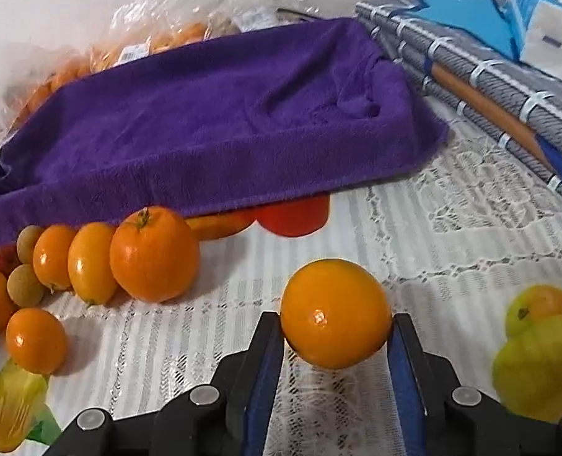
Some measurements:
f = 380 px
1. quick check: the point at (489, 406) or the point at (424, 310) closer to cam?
The point at (489, 406).
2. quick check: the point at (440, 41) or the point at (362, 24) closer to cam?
The point at (440, 41).
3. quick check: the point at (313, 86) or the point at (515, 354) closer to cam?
The point at (515, 354).
